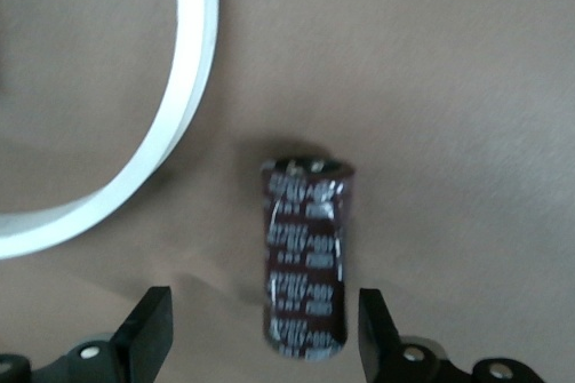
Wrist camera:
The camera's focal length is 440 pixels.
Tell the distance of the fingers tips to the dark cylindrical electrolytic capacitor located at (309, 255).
The gap is 43 mm.

